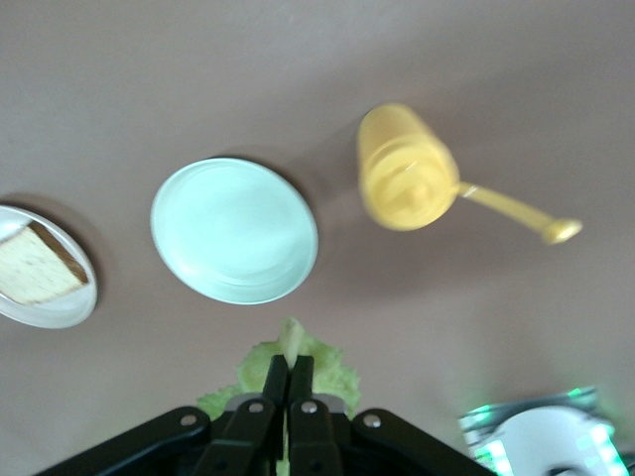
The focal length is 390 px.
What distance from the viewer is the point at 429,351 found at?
560 millimetres

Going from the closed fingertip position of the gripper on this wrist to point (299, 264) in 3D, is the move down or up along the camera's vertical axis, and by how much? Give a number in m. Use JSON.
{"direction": "up", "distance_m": 0.029}

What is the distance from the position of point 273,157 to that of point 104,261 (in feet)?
0.95

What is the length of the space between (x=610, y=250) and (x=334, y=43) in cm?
40.0

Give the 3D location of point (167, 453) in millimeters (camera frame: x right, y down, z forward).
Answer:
(-40, 56, 99)

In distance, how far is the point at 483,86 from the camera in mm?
379

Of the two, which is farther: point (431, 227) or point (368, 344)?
point (368, 344)

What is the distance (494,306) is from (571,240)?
0.410ft

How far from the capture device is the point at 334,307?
535 mm

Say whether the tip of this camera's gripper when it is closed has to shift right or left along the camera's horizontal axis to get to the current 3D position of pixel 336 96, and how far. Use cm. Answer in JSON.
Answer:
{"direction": "right", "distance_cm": 2.8}

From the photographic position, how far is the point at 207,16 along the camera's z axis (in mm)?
370

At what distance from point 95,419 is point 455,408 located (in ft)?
2.15

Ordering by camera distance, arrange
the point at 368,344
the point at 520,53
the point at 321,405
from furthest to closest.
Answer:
the point at 368,344 → the point at 520,53 → the point at 321,405

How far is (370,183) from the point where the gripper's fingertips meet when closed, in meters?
0.15

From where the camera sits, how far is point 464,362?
56.5cm

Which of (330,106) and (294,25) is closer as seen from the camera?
(294,25)

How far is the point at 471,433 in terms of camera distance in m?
0.64

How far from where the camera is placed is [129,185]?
18.43 inches

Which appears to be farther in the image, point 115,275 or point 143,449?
point 115,275

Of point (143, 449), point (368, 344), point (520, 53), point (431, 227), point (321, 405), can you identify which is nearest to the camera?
point (143, 449)

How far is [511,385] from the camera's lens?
1.904ft

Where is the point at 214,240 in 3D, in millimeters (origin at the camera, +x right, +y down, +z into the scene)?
(-134, 1, 488)

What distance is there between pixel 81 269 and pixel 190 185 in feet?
0.72

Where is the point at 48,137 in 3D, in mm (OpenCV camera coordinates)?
(-319, -120, 446)

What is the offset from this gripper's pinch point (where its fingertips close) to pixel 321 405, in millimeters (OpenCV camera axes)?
(11, -8, -45)

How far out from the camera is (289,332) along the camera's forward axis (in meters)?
0.16

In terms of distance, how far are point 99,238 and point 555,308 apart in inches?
24.11
